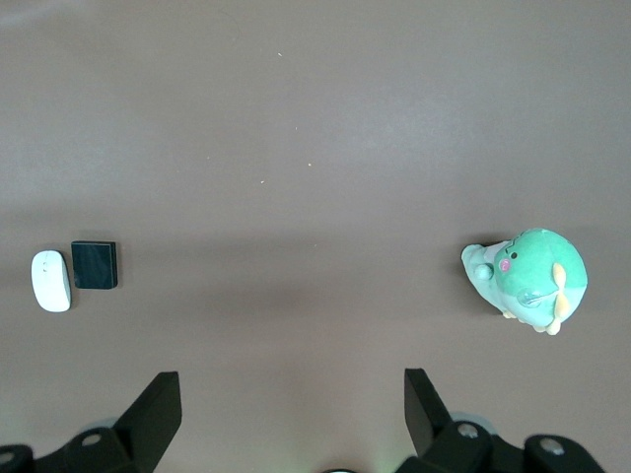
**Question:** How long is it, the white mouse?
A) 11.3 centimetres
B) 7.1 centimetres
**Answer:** A

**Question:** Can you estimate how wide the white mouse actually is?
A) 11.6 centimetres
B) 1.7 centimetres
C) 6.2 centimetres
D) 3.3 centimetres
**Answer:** C

